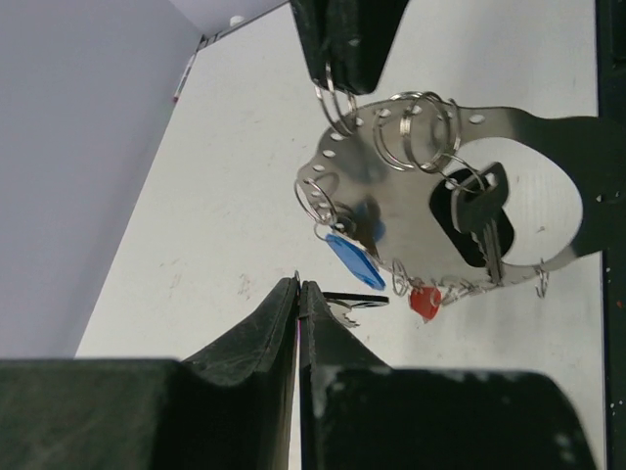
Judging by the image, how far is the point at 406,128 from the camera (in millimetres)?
125

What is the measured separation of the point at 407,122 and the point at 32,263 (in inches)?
28.49

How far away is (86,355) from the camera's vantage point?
0.650 meters

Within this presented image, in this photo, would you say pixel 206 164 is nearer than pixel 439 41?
No

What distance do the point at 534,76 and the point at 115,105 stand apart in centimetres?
70.9

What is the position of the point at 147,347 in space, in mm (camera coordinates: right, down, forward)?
(-221, 150, 563)

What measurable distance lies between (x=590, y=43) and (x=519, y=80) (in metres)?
0.059

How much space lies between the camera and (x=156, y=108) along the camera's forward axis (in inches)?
33.88

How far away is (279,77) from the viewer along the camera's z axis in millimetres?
648

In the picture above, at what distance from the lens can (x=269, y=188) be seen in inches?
21.51

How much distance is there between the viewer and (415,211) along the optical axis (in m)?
0.142

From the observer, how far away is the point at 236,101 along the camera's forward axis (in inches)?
27.67

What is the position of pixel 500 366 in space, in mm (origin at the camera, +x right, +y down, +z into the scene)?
(133, 93, 296)

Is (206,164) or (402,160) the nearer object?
(402,160)

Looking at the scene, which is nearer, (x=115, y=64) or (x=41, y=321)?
(x=41, y=321)

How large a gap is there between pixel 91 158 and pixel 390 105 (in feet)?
2.484

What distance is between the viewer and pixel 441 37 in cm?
47.2

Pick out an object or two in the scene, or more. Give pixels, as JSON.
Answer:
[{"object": "keys", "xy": [362, 301]}, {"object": "keyring", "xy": [412, 210]}, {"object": "red tag", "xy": [424, 301]}, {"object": "blue tag", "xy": [355, 262]}]
